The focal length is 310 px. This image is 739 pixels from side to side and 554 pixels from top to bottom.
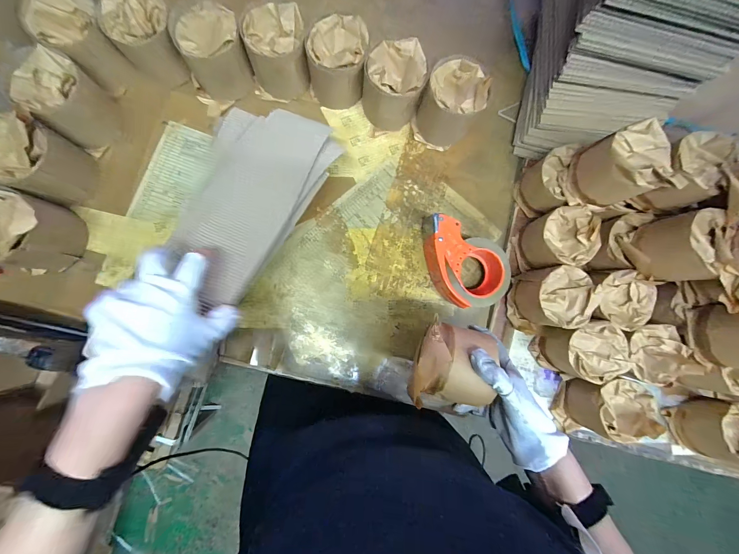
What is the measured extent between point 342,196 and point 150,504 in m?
1.493

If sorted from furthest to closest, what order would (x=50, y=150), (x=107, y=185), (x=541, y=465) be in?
(x=107, y=185) → (x=50, y=150) → (x=541, y=465)

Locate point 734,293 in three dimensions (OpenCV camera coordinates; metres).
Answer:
(0.482, 0.022, 0.412)

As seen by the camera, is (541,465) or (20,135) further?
(20,135)

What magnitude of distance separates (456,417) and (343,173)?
0.468 metres

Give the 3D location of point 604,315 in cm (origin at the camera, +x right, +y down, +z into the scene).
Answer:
(36.7, 6.0, 48.9)

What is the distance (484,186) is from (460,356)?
371 millimetres

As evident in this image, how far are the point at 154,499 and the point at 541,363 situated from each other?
4.997ft

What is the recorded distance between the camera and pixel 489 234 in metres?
0.571

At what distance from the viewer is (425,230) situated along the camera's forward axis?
0.549m

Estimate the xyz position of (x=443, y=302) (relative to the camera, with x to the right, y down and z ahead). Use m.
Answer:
(0.129, 0.046, 0.546)

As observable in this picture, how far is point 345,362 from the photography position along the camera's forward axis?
520 mm

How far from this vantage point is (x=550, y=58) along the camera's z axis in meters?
0.514

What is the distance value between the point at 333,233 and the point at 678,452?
74.2 centimetres

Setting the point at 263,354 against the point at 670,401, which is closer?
the point at 263,354

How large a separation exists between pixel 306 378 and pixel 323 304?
0.125 metres

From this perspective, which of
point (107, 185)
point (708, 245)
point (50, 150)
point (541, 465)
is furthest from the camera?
point (107, 185)

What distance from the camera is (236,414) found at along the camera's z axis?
1.281 meters

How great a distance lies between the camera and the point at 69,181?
1.632 feet

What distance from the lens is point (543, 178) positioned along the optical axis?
510mm

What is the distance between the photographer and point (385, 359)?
0.527 metres

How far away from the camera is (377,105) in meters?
0.498

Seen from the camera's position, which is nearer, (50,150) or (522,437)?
(522,437)
